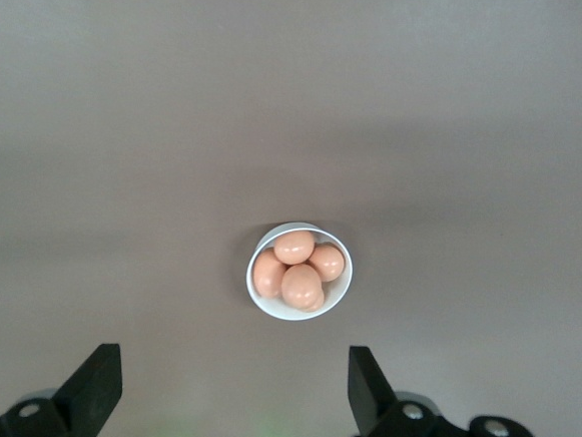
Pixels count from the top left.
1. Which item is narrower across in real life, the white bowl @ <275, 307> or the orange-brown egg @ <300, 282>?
the orange-brown egg
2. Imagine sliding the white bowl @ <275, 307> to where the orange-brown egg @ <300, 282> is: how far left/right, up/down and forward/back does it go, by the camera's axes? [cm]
right 2.4 cm; up 3.7 cm; back 4.6 cm
